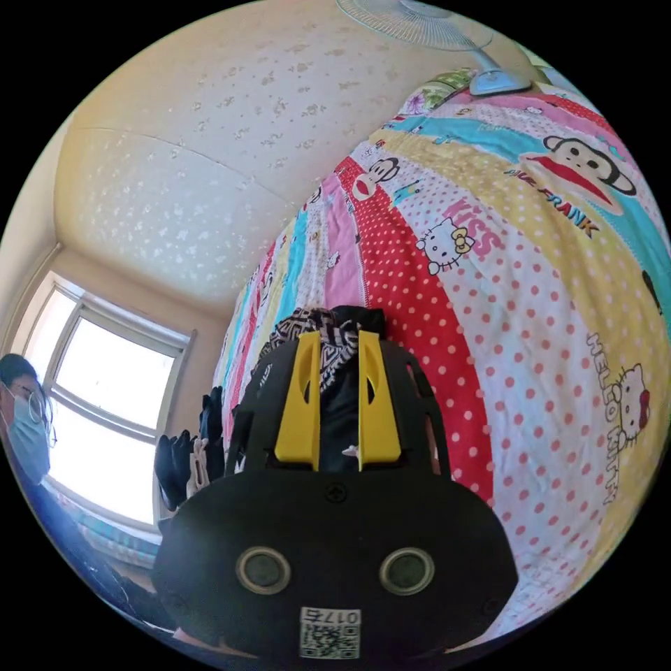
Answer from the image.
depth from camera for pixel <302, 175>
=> roughly 71.9 cm
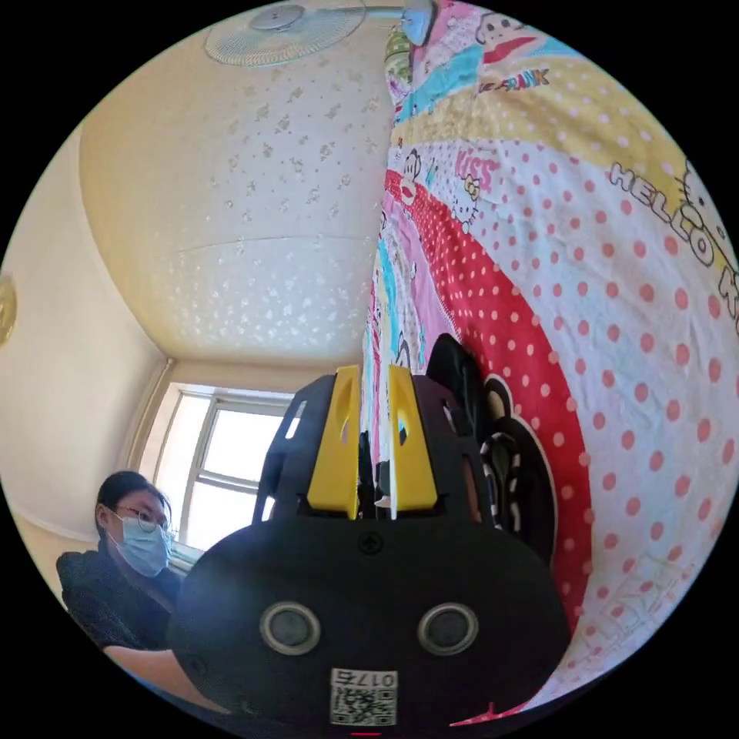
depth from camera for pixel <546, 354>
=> roughly 9.7 cm
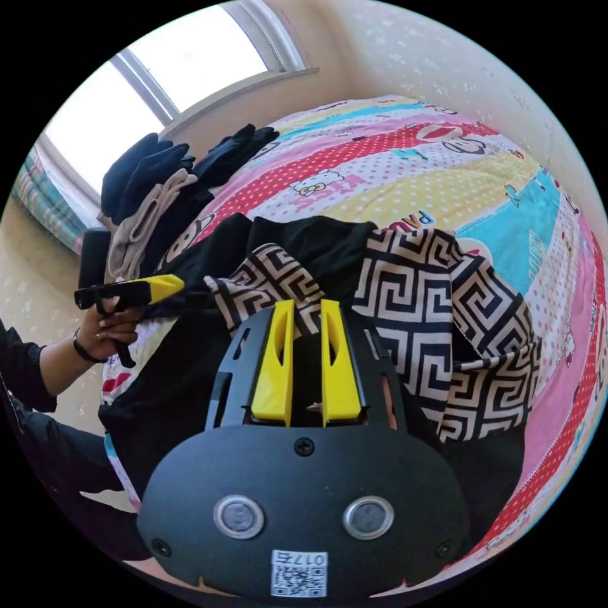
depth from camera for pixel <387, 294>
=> roughly 12.5 cm
